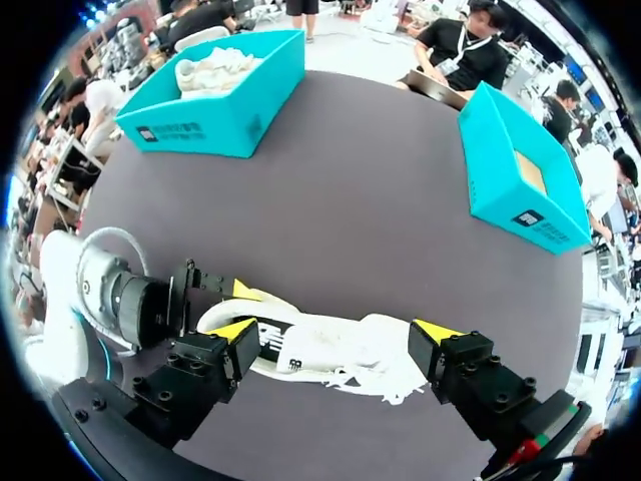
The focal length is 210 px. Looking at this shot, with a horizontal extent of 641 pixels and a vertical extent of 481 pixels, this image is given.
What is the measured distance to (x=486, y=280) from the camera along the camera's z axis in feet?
0.987

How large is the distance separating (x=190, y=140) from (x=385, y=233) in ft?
1.260

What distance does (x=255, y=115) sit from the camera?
0.283 m

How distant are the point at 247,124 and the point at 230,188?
0.360ft

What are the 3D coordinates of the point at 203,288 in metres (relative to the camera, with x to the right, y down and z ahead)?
(-0.152, 0.048, 0.206)

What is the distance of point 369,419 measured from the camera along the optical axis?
0.236m

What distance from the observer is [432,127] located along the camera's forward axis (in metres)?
0.378

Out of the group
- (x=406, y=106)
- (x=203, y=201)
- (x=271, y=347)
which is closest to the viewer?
(x=271, y=347)

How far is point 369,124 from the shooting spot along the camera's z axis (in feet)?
1.189

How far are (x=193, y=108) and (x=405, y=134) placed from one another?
15.02 inches

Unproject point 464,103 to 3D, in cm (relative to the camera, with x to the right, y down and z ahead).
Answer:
(48.3, -53.5, 54.2)

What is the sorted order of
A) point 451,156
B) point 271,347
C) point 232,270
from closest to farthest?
point 271,347 → point 232,270 → point 451,156

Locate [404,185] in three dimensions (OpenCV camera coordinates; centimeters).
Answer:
(11.6, -10.2, 33.1)

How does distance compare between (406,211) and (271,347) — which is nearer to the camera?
(271,347)

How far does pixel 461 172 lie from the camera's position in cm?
35.2

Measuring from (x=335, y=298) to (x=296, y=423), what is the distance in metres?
0.209

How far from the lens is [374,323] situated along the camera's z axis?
0.256 meters

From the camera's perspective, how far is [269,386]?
0.794 ft

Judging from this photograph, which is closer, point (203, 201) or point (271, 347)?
point (271, 347)

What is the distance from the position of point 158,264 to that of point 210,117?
0.838 ft

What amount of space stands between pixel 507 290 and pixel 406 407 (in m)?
0.282

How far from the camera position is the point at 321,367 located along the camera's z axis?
178 mm

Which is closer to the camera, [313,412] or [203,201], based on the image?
[313,412]
